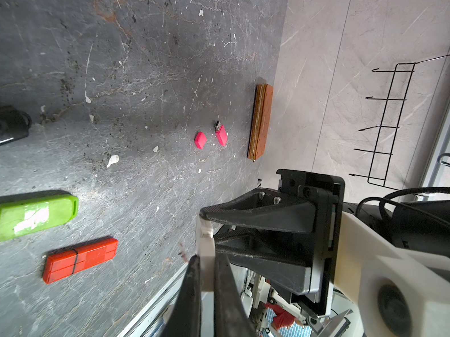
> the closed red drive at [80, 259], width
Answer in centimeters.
1.9 cm
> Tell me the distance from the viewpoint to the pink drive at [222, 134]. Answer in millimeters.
344 mm
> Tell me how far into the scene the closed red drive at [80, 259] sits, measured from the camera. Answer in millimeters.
150 mm
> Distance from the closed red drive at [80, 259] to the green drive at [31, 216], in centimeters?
5.3 cm
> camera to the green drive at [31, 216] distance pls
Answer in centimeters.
11.6 cm
